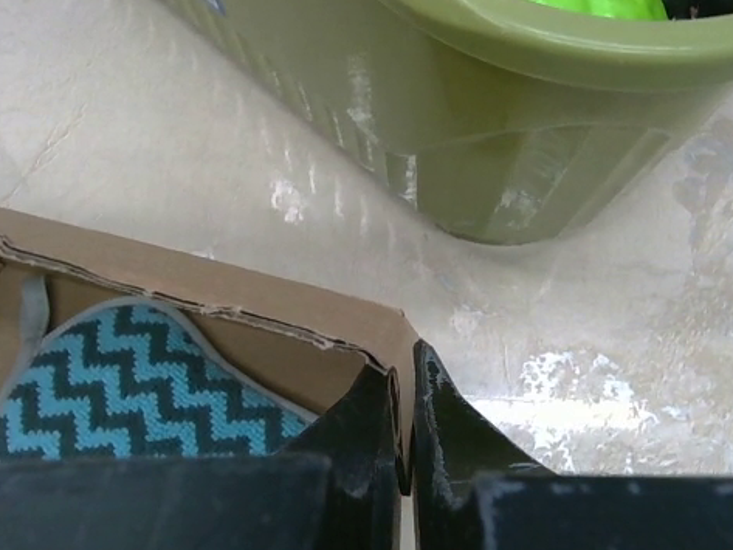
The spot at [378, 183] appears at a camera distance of 29.0 cm.
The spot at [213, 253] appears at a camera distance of 28.1 cm.
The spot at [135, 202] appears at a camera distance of 29.1 cm.
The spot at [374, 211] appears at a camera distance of 28.5 cm.
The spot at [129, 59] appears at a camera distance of 31.6 cm.
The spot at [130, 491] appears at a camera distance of 3.4 cm.
